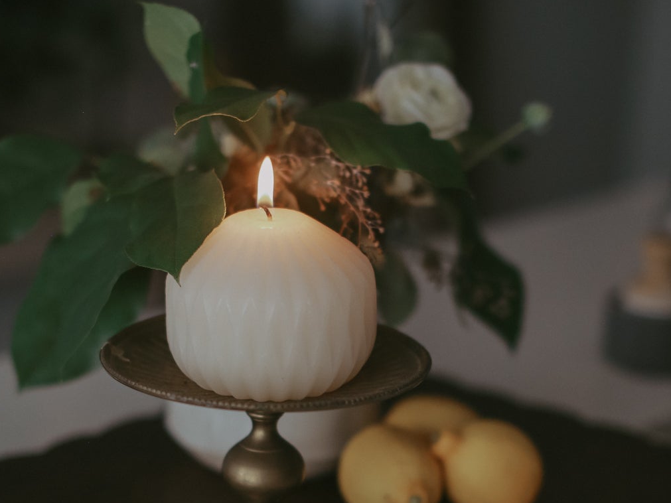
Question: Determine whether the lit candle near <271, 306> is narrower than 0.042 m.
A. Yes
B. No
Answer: B.

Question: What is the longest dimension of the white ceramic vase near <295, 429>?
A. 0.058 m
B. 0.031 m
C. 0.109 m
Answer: C.

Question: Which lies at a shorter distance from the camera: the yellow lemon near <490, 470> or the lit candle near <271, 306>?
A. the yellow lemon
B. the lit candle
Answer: B.

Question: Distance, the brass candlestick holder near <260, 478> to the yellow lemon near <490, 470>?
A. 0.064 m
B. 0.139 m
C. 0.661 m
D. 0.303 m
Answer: B.

